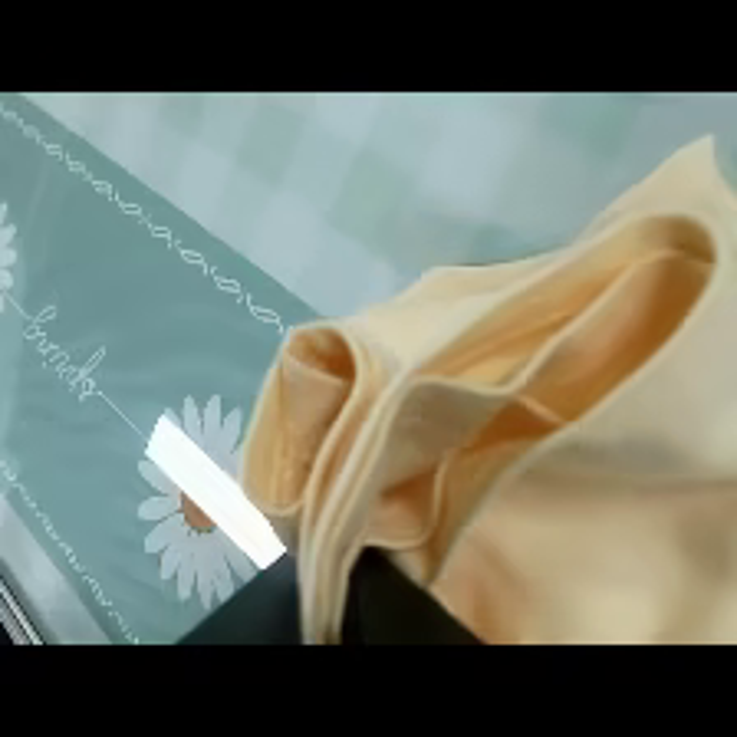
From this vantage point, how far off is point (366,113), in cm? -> Approximately 38.6 cm
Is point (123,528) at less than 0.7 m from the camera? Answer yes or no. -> Yes
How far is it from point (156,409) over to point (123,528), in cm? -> Approximately 8.9 cm
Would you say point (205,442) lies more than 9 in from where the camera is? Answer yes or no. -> Yes
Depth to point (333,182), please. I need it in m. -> Approximately 0.398 m
